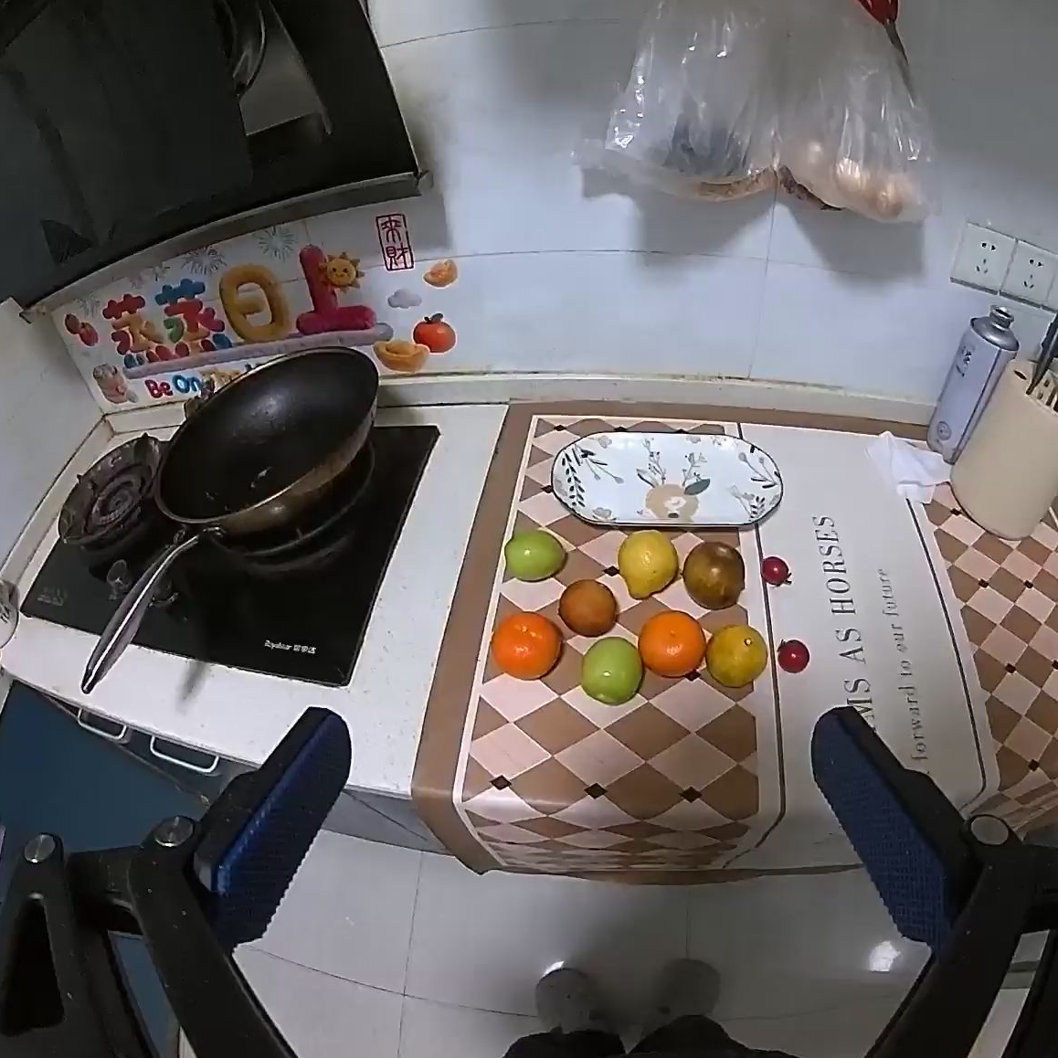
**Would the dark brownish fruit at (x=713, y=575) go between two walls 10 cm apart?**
Yes.

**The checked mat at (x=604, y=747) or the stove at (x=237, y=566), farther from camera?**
stove

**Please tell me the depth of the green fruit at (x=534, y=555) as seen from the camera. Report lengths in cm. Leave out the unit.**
56.0

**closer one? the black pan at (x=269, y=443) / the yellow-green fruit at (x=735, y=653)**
yellow-green fruit

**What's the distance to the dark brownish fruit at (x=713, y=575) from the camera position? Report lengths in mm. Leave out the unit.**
527

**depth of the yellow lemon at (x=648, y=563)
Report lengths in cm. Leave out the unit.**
54.3

